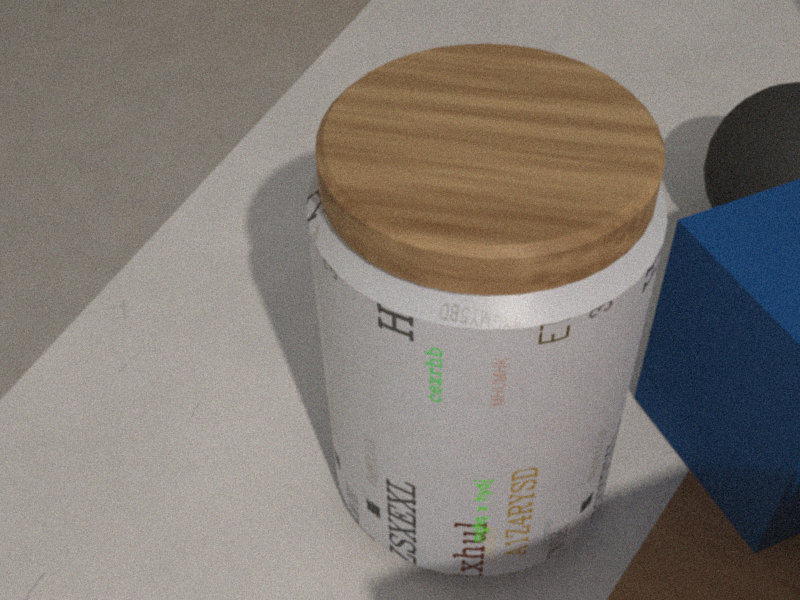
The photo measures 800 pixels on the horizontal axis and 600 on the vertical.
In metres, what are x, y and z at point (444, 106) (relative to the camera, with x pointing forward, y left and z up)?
(0.240, -0.011, 0.047)

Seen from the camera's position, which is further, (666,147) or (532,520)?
(666,147)

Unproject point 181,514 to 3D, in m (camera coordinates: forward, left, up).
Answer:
(0.318, 0.071, -0.070)

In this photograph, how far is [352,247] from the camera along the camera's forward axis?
22.3 centimetres

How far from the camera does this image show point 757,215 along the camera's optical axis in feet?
0.94

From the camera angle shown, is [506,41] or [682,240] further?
[506,41]

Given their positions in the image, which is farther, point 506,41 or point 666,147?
point 506,41

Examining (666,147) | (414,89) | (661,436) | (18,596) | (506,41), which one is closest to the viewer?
(414,89)

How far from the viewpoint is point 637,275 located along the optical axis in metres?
0.23

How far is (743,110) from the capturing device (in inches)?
14.55

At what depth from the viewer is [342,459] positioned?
11.56 inches

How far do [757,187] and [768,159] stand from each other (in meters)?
0.01

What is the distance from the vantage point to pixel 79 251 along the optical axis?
62.05 inches

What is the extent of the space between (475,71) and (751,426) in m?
0.13

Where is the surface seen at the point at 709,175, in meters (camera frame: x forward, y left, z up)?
(0.380, -0.120, 0.048)

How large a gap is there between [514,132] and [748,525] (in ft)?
0.50

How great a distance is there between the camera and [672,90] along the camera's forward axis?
0.48 meters

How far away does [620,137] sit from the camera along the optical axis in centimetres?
23.0

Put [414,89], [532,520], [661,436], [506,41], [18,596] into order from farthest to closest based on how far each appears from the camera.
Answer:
[506,41] → [661,436] → [18,596] → [532,520] → [414,89]

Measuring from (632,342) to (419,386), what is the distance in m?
0.06

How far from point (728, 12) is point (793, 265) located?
0.30 meters

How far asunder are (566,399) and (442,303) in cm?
4.5

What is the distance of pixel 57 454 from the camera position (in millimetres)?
335
